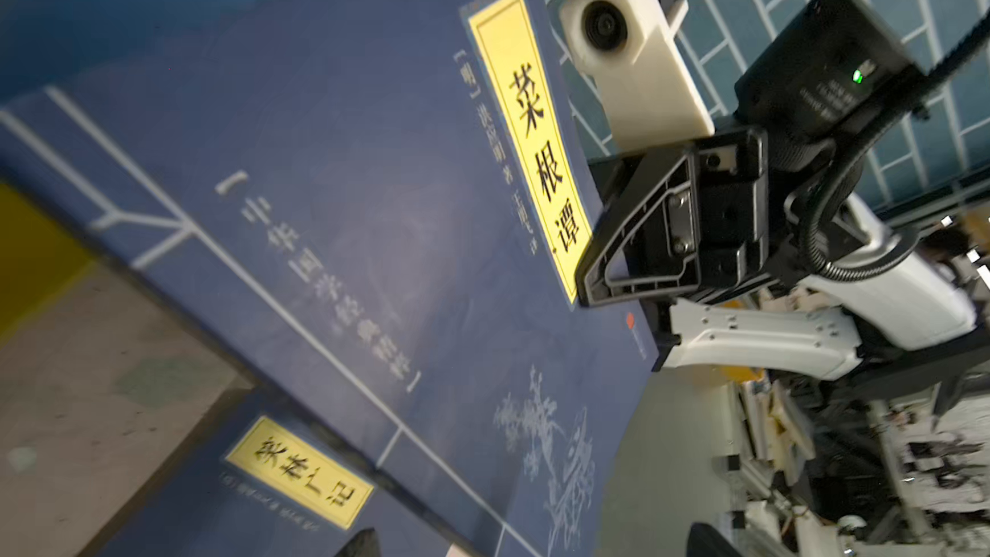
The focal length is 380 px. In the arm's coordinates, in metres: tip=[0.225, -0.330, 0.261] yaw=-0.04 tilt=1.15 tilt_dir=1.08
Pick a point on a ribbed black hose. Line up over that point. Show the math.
Ribbed black hose: at (834, 190)
Where the gripper would land: (484, 544)
Error right in the picture ~ 0.157 m
Error up in the picture ~ 0.160 m
Picture right, in the arm's axes = (cos(yaw), sin(yaw)) = (cos(-0.04), sin(-0.04)) = (0.999, -0.040)
Picture up, in the arm's axes = (-sin(yaw), cos(yaw)) = (0.040, 0.999)
Move = error right * picture right + error up * picture up = 0.157 * (0.999, -0.040) + 0.160 * (0.040, 0.999) = (0.163, 0.154) m
Goal = tip + move = (0.225, -0.330) + (0.163, 0.154) = (0.388, -0.176) m
Length of the move = sqrt(0.163**2 + 0.154**2) = 0.224 m
Lined up before the move (within 0.02 m)? 0.224 >= 0.02, so no
